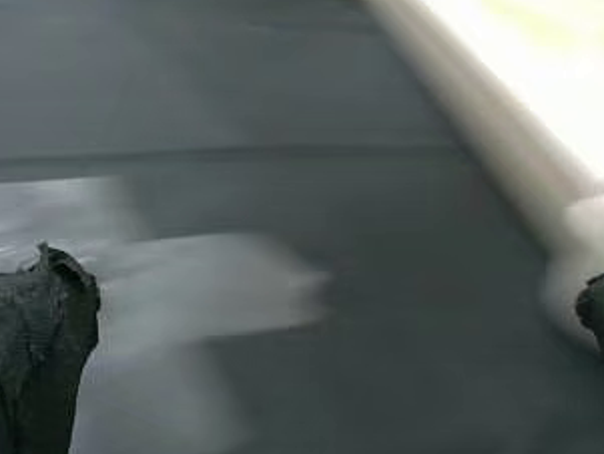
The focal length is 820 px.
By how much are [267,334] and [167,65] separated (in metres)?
0.248

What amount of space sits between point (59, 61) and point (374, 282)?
9.31 inches

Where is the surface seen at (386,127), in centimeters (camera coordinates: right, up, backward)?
(4.6, 5.5, -45.0)

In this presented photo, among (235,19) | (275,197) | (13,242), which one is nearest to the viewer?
(13,242)

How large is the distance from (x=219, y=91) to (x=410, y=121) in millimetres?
108

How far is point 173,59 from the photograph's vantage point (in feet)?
1.580

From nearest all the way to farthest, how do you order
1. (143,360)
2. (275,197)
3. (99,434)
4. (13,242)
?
(99,434) < (143,360) < (13,242) < (275,197)

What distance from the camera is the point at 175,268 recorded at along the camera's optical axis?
0.958 feet

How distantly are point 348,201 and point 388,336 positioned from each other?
0.096 metres

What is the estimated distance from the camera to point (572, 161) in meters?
0.364

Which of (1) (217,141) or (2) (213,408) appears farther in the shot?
(1) (217,141)

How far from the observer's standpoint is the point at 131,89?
1.407ft

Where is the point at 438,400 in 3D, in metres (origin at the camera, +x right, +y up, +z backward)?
(0.041, -0.052, -0.253)

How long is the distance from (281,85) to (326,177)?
118mm

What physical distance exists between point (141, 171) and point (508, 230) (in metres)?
0.163

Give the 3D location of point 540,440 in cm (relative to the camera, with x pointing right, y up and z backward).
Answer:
(7.0, -6.2, -24.5)

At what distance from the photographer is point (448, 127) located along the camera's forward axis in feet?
1.535

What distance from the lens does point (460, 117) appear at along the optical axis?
485mm

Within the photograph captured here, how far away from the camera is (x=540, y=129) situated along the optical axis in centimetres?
39.3

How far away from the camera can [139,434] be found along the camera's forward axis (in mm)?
219

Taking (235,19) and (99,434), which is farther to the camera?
(235,19)

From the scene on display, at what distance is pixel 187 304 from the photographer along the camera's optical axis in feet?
0.898
